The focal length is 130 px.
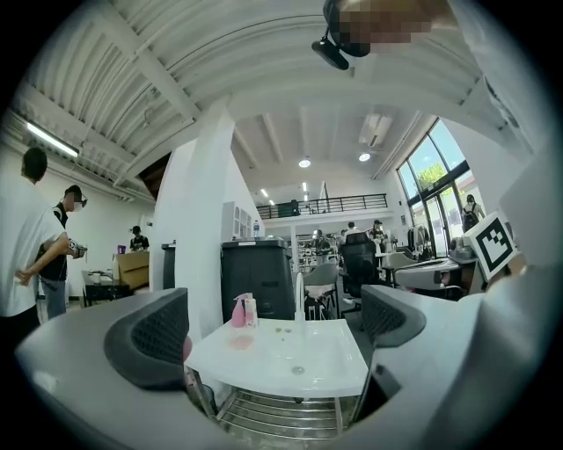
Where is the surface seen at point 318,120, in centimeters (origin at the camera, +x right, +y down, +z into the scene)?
(146.0, -390.9, 411.6)

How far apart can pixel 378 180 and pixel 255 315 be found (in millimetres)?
7909

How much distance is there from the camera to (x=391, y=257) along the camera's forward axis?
1.583 metres

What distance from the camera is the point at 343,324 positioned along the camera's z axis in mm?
590

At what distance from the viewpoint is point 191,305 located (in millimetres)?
641

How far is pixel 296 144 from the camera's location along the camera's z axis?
5.423m

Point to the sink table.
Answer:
[325, 357]

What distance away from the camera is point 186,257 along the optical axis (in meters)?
0.722

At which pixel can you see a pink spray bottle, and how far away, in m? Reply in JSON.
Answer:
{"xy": [239, 310], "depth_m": 0.685}

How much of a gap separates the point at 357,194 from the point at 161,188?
7126mm

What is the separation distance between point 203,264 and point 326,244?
348.9 cm

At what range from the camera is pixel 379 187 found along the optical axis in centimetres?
572.5

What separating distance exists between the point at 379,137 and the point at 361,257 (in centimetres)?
534.9

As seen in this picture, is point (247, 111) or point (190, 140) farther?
point (190, 140)

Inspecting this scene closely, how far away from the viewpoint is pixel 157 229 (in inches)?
45.78

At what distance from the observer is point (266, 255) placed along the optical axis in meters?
0.946

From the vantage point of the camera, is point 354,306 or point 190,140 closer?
point 190,140

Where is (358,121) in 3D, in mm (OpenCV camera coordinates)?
(2937, -3870, 3787)

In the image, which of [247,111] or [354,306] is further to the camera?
[354,306]

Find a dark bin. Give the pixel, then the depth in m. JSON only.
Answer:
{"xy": [256, 276], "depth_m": 0.916}
